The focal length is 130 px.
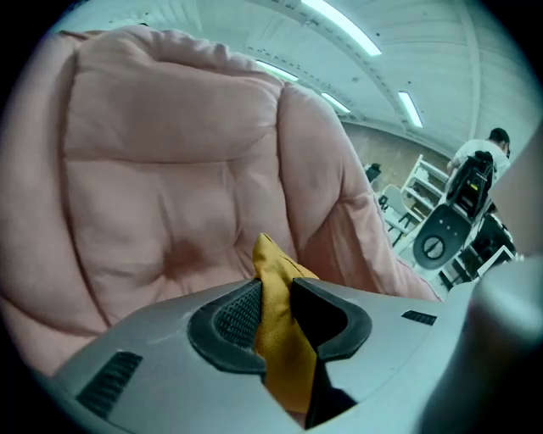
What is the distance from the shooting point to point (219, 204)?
18.0 cm

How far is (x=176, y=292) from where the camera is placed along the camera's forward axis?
14.0cm

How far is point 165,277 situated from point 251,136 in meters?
0.248

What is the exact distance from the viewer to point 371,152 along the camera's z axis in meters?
3.600

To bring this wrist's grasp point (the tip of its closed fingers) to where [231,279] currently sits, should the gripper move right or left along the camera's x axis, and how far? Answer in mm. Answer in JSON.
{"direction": "left", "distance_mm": 78}

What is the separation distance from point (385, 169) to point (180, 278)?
5077mm

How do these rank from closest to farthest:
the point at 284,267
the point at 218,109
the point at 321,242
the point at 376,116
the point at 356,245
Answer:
1. the point at 284,267
2. the point at 218,109
3. the point at 356,245
4. the point at 321,242
5. the point at 376,116

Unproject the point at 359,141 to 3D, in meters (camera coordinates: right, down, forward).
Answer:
(3.223, -2.810, 3.927)

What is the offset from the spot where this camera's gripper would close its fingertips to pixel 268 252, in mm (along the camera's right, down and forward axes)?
(-13, -20, 4)

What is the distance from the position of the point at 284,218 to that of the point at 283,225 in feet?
0.045

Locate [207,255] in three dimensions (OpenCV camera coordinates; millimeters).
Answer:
(-101, 62, 180)

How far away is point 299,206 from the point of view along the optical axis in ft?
0.826

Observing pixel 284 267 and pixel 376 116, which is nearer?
pixel 284 267

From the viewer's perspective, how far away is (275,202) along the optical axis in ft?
0.775

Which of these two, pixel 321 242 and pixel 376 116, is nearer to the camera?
pixel 321 242

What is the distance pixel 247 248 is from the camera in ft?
0.711

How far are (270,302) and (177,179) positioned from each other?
6.83 inches

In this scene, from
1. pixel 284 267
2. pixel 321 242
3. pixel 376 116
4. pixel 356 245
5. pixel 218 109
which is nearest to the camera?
pixel 284 267

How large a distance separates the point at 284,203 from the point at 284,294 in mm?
179

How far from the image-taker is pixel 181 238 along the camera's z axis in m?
0.150

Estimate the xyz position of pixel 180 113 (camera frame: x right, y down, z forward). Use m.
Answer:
(-0.109, -0.120, 0.106)

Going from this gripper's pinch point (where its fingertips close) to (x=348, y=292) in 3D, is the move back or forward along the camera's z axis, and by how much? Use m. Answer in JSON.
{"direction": "back", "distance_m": 0.040}

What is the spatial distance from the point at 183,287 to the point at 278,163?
0.892 ft

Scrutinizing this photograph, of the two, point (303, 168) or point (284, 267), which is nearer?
point (284, 267)

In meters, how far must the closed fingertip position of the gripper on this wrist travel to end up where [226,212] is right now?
0.125

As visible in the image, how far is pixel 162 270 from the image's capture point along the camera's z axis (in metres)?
0.133

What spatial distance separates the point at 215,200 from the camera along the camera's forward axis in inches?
6.92
